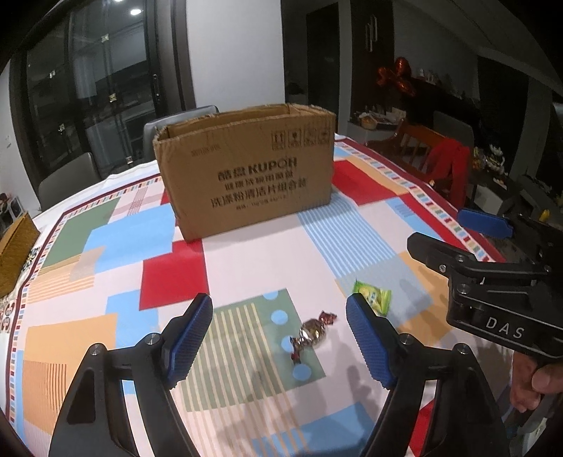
Question: How far is the surface at (259, 239) from where the picture was taken, in inches?
Answer: 11.7 in.

Question: When you look at this picture and think about how far things are from the camera, which would you say is nearer, the surface at (169, 359) or the surface at (134, 199)?
Answer: The surface at (169, 359).

Question: Which is the more faraway one, the surface at (376, 69) or the surface at (309, 229)?
Answer: The surface at (376, 69).

Question: Estimate the distance between the camera and the surface at (335, 75). Answer in inches.
Answer: 85.0 in.

Question: Guess how far the surface at (220, 293) is from the lens. Answer in inches.
Answer: 9.2 in.

